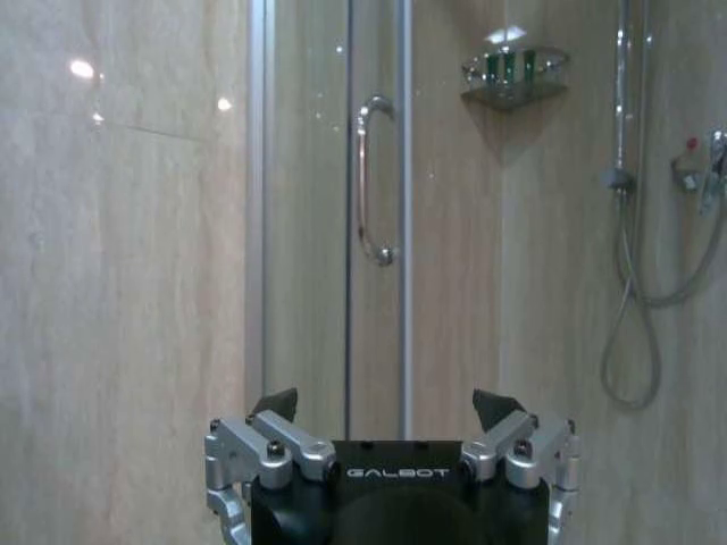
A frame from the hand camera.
1. Roughly how far is the surface at 452,24 from the surface at 91,479 in the actual scene? Reply in plain English.
About 1172 mm apart.
2. Roughly how far is the surface at 292,323 from the surface at 598,170 in the actual scene? Reply in plain English.
About 840 mm apart.
3. Roughly how far is the surface at 217,350 from the surface at 230,115 in the actual scene? Reply in plain English.
About 357 mm apart.
4. In this picture, how far from the camera is the surface at 217,350? Reply in plain English.
The surface at 217,350 sits about 740 mm away.
5. The surface at 598,170 vs the surface at 292,323, which is nearer the lens? Reply in plain English.
The surface at 292,323 is closest.
6. distance camera the surface at 91,479
Reply in plain English.
Around 642 mm.
7. closest to cam between the surface at 452,24 and the surface at 230,115? Reply in plain English.
the surface at 230,115
